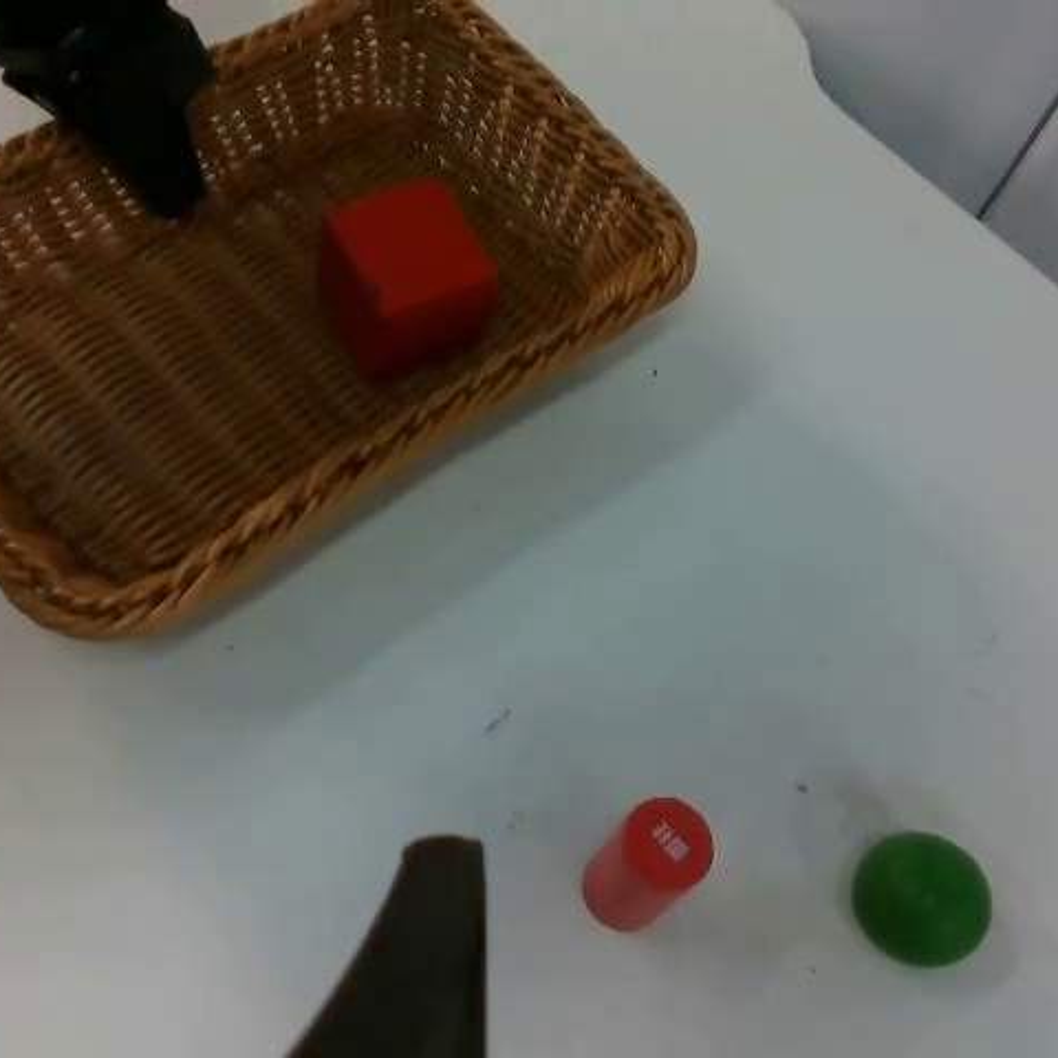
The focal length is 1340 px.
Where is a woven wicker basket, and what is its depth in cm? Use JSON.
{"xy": [267, 527], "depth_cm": 43.7}
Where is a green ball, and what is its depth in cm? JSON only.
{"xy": [924, 895], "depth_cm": 43.0}
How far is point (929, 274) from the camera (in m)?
0.612
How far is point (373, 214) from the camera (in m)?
0.491
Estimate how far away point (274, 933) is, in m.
0.431
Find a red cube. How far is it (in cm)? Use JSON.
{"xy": [408, 274], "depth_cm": 48.1}
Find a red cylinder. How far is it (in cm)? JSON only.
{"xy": [651, 867], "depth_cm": 39.9}
